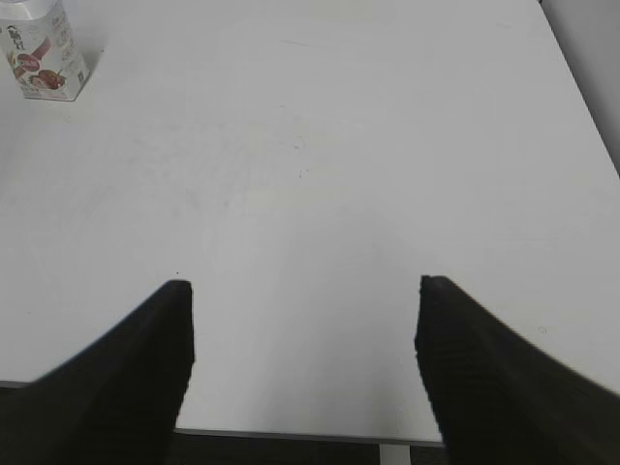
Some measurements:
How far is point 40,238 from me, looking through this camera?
15.7 in

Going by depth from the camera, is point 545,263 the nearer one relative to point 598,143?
yes

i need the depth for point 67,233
15.8 in

